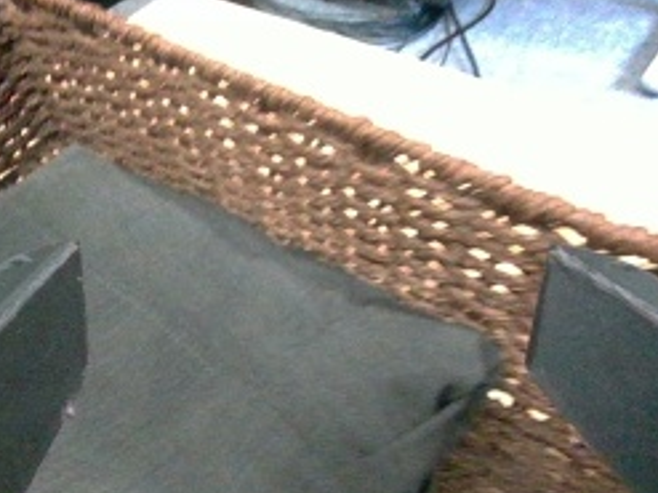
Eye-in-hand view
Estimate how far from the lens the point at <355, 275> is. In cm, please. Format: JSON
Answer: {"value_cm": 26.0}
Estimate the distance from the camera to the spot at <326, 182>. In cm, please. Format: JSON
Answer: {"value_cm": 22.6}
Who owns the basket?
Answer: The photo doesn't show who owns the basket, so I can't tell.
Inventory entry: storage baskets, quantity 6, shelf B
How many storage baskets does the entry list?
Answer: The entry lists 6 storage baskets.
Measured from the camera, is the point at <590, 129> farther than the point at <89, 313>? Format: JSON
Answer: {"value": true}
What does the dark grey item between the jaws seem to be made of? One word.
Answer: Fabric
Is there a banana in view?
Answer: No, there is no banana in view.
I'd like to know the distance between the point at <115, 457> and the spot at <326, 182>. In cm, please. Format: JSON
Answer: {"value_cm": 12.6}
